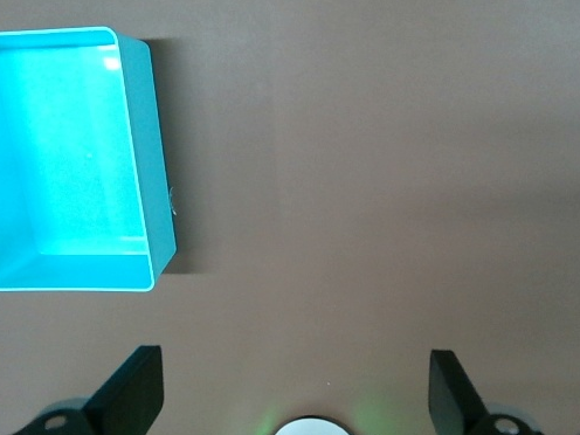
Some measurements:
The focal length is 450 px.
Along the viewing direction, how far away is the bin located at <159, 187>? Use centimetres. about 63.8cm
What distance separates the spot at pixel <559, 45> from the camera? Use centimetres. about 53.2cm
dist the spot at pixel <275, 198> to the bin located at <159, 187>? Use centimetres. about 15.9cm
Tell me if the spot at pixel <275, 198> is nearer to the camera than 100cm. yes
